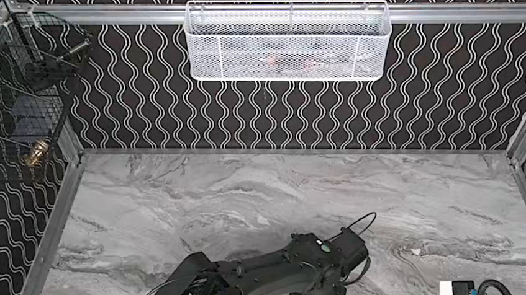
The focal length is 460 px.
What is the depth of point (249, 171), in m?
1.194
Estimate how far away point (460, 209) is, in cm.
111.3
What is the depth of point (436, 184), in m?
1.168
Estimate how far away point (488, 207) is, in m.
1.113
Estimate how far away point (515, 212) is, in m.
1.112
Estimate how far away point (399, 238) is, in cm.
106.1
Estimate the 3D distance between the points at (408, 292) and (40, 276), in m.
0.803
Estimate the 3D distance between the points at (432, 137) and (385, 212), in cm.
27.8
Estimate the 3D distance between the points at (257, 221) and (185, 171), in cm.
24.8
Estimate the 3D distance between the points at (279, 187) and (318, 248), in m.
0.466
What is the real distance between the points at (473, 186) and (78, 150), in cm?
103.1
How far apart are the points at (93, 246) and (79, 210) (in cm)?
12.4
